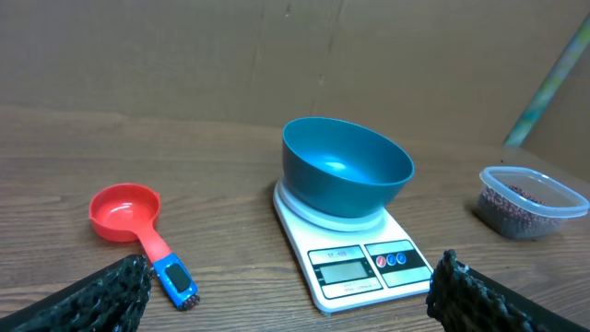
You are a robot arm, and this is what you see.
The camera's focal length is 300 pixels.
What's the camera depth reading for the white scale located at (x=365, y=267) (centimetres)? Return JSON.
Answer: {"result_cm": 32.0}
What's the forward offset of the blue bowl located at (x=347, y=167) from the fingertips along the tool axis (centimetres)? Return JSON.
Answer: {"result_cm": 33.2}
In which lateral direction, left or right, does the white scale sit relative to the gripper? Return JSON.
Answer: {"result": "right"}
